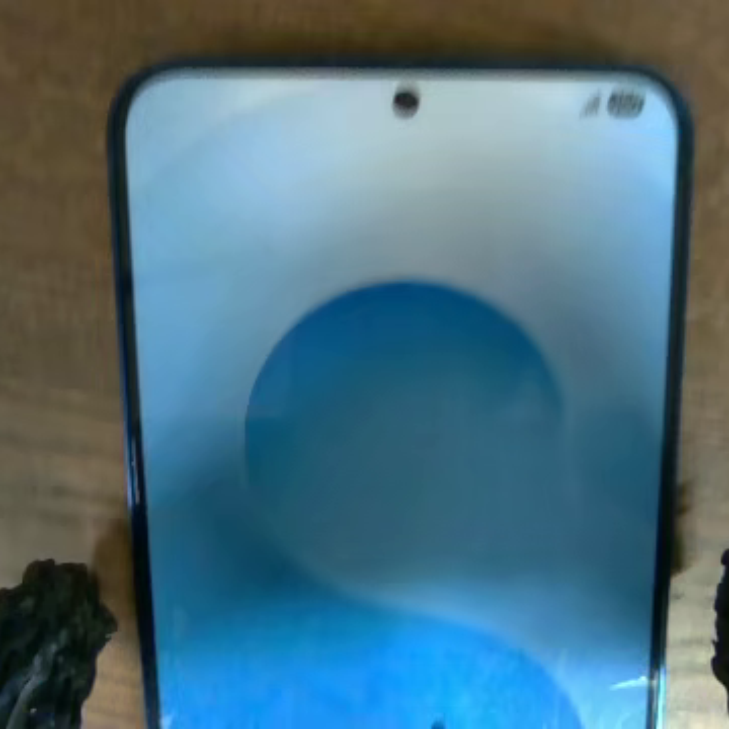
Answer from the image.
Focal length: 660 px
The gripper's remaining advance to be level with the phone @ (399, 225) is 1.9 centimetres.
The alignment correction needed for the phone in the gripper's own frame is 0.1 centimetres to the left and 5.0 centimetres up.
